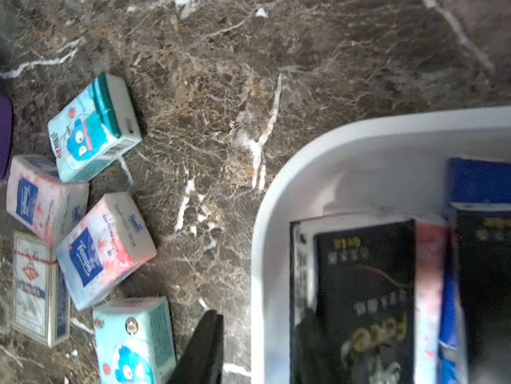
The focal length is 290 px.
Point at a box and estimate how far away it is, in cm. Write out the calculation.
Location: (133, 323)
Edge pixels: (97, 356), (173, 346)
Apparent span = √((173 − 97)² + (356 − 346)²) = 77 px
Physical span ≈ 5.4 cm
Distance = focal length × physical span / apparent span = 290 × 5.4 / 77 = 20.3 cm
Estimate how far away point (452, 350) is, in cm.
11.4
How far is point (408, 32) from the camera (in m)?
0.150
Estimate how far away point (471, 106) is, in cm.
13.9
